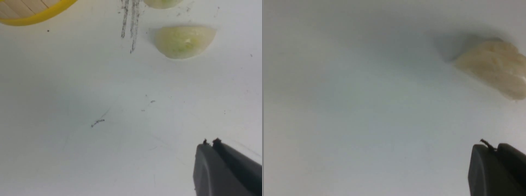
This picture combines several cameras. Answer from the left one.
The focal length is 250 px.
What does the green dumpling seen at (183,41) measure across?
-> 3.2 cm.
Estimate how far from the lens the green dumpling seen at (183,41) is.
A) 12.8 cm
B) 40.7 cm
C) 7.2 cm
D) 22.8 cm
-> D)
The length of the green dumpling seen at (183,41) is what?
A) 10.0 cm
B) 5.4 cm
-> B)
